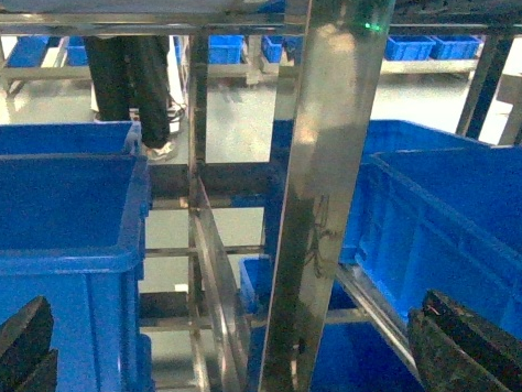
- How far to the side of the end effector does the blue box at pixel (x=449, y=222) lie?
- It comes to 0.240 metres right.
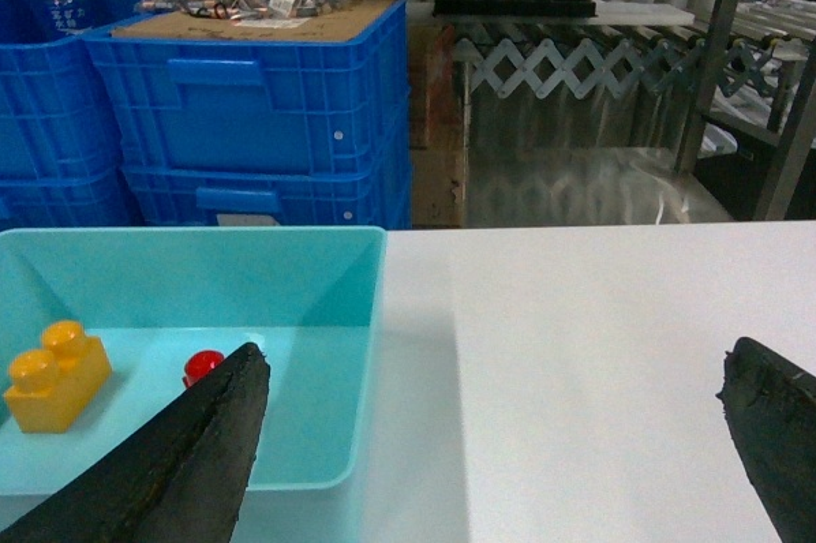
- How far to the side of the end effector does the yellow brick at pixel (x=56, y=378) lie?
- It comes to 0.280 metres left.
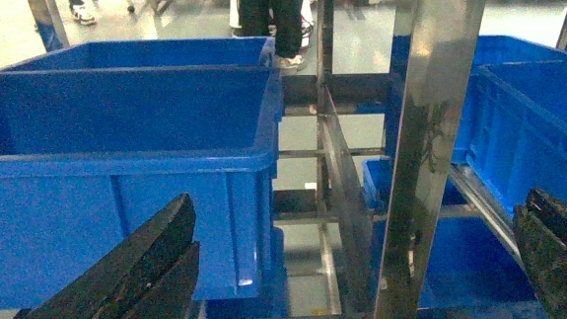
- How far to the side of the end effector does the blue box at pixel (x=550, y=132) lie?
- It comes to 0.242 metres right.
